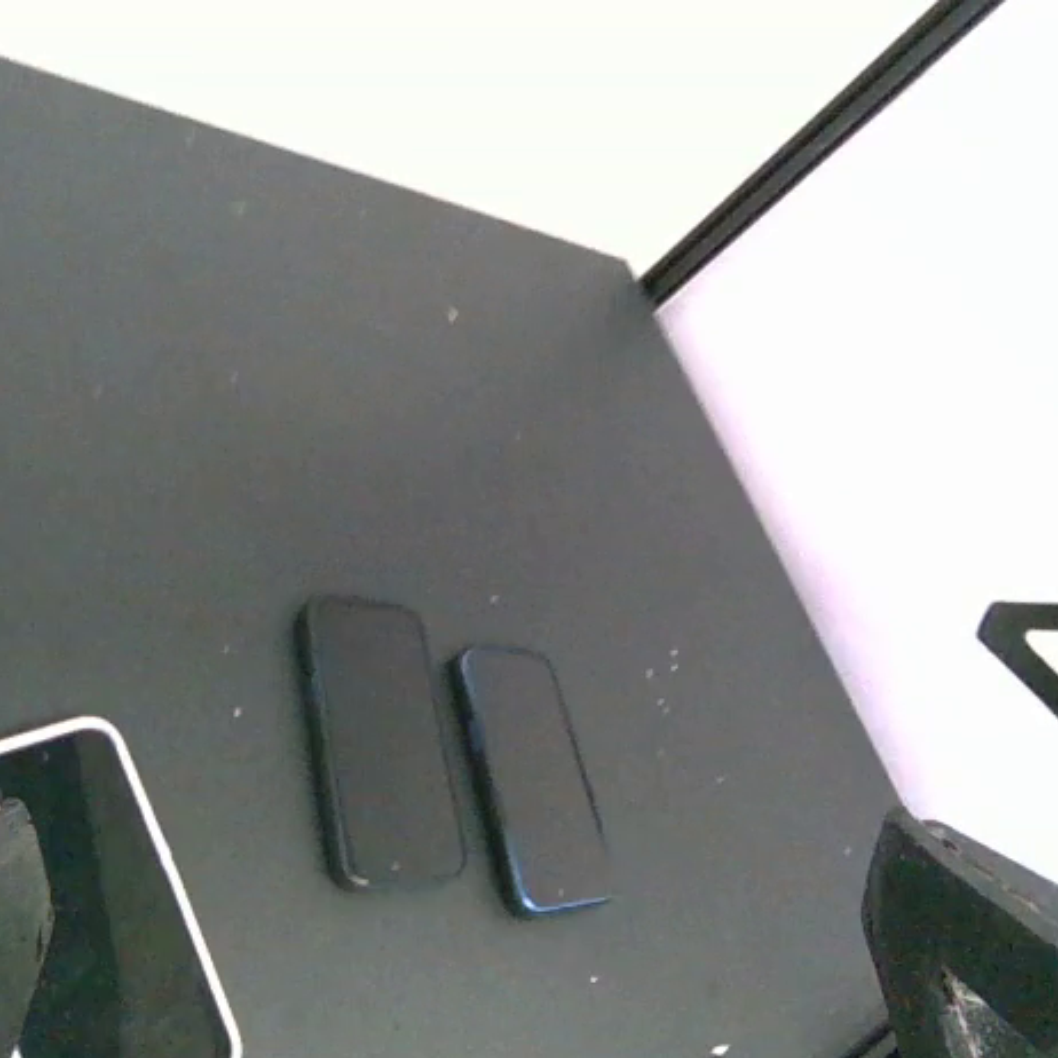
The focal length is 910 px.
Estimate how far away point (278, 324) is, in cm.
57.2
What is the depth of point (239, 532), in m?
0.476
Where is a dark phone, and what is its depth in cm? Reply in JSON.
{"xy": [543, 818], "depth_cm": 48.8}
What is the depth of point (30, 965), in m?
0.094
